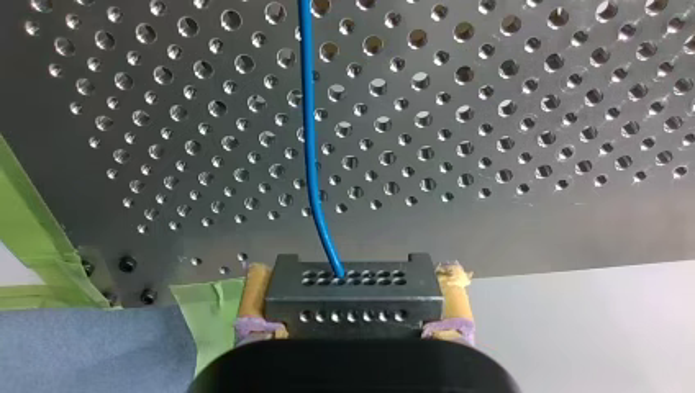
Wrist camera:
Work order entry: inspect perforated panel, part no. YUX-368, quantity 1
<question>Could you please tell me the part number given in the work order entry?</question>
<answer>The part number given in the work order entry is YUX-368.</answer>
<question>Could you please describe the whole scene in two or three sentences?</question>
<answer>A grey metal panel with many round holes fills most of the view, with green tape along its left side. A blue cable or rod runs down from the top to a dark grey perforated block near the bottom, which sits between two worn, yellowish-tan pieces. Below the panel there is a blue-grey surface on the left and a plain pale one on the right, and a rounded black shape covers the bottom centre.</answer>
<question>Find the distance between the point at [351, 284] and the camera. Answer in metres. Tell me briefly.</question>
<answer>The camera is 0.106 meters from the point at [351, 284].</answer>
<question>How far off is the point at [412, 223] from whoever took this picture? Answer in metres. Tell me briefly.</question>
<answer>The point at [412, 223] sits about 0.286 meters away.</answer>
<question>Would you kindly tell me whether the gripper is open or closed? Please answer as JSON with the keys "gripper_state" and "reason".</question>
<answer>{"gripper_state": "open", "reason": "The two yellowish-tan pieces that look like its fingers are apart, with a dark grey perforated block between them."}</answer>
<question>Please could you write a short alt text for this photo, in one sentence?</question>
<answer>A blue cable or rod meets a dark perforated block in front of a metal panel full of round holes.</answer>
